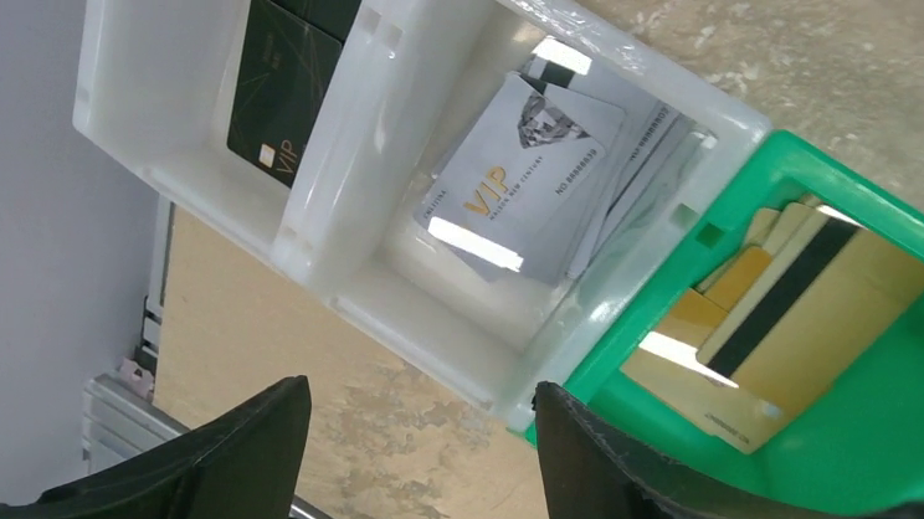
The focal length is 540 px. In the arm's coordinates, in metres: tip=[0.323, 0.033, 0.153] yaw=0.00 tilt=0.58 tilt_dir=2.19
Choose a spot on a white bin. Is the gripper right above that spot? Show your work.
White bin: pixel (326, 163)
Going straight down, the gripper lands at: (526, 259)
Offset right in the image: about -0.064 m
Offset up in the image: about 0.051 m
Image right, in the arm's axes = (cos(yaw), sin(yaw)) = (cos(0.00), sin(0.00)) = (1.000, 0.000)
Image up, in the arm's axes = (-sin(yaw), cos(yaw)) = (0.000, 1.000)
Move = offset right * image right + offset up * image up = -0.064 * (1.000, 0.000) + 0.051 * (0.000, 1.000) = (-0.064, 0.051) m
Goal = tip + move = (0.323, 0.033) + (-0.064, 0.051) = (0.259, 0.084) m
Length of the move = sqrt((-0.064)^2 + 0.051^2) = 0.082 m
Lined up (within 0.02 m)? 0.082 >= 0.02, so no
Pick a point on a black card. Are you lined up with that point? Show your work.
Black card: pixel (273, 81)
Going straight down, the gripper lands at: (526, 259)
Offset right in the image: about -0.135 m
Offset up in the image: about 0.080 m
Image right, in the arm's axes = (cos(yaw), sin(yaw)) = (cos(0.00), sin(0.00)) = (1.000, 0.000)
Image up, in the arm's axes = (-sin(yaw), cos(yaw)) = (0.000, 1.000)
Move = offset right * image right + offset up * image up = -0.135 * (1.000, 0.000) + 0.080 * (0.000, 1.000) = (-0.135, 0.080) m
Goal = tip + move = (0.323, 0.033) + (-0.135, 0.080) = (0.188, 0.113) m
Length of the move = sqrt((-0.135)^2 + 0.080^2) = 0.157 m
Lined up (within 0.02 m)? 0.157 >= 0.02, so no
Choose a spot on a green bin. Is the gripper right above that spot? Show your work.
Green bin: pixel (857, 198)
Going straight down, the gripper lands at: (526, 259)
Offset right in the image: about 0.107 m
Offset up in the image: about 0.052 m
Image right, in the arm's axes = (cos(yaw), sin(yaw)) = (cos(0.00), sin(0.00)) = (1.000, 0.000)
Image up, in the arm's axes = (-sin(yaw), cos(yaw)) = (0.000, 1.000)
Move = offset right * image right + offset up * image up = 0.107 * (1.000, 0.000) + 0.052 * (0.000, 1.000) = (0.107, 0.052) m
Goal = tip + move = (0.323, 0.033) + (0.107, 0.052) = (0.430, 0.085) m
Length of the move = sqrt(0.107^2 + 0.052^2) = 0.119 m
Lined up (within 0.02 m)? 0.119 >= 0.02, so no
